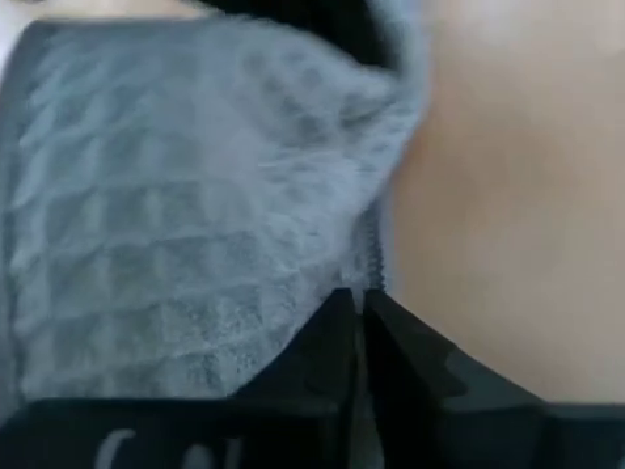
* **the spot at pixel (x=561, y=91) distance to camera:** 3.8 inches
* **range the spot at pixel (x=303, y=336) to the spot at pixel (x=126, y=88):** 3.3 inches
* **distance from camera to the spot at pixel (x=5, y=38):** 7.4 inches
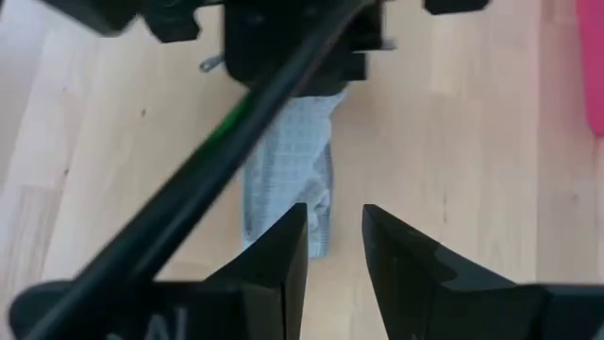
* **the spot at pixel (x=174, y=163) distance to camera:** 9.9 inches
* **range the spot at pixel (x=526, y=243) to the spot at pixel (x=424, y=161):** 4.0 inches
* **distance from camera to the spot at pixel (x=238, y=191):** 9.7 inches
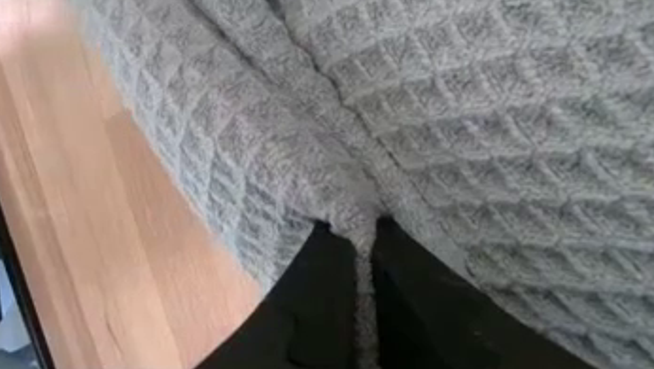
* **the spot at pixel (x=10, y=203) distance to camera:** 13.6 inches
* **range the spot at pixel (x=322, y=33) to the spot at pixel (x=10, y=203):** 11.7 inches
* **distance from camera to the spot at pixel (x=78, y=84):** 8.4 inches
